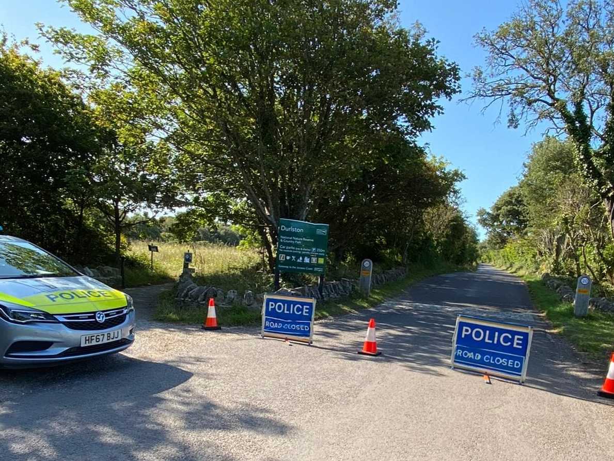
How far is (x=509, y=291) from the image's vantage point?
22094mm

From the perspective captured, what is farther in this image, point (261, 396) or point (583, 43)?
point (583, 43)

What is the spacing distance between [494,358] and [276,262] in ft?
21.7

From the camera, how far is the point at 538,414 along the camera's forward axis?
515 centimetres

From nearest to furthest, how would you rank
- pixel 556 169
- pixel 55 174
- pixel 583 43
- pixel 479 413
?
pixel 479 413
pixel 583 43
pixel 55 174
pixel 556 169

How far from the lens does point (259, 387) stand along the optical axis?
5426 millimetres

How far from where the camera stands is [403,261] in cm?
2852

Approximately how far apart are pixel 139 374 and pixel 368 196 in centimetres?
1566

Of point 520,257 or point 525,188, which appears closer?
point 525,188

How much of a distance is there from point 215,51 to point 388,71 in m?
4.62

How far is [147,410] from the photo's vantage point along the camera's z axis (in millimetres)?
4527

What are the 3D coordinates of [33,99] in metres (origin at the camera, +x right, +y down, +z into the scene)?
(-8.16, -3.90, 13.12)

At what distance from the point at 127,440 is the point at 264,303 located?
4494 mm

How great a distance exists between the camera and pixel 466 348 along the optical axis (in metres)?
6.74

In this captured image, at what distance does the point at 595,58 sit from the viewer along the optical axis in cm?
1123

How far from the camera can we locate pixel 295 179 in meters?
14.7

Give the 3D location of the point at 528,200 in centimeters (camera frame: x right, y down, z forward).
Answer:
(1773, -242, 3531)

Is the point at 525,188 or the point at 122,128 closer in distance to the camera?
the point at 122,128

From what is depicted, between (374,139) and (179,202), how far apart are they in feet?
22.7

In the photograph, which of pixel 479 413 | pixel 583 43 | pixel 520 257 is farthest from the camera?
pixel 520 257

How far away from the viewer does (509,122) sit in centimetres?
1402

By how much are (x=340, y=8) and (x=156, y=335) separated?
9.35 meters

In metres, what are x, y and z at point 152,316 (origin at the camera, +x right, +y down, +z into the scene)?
(-3.47, 1.93, 9.86)
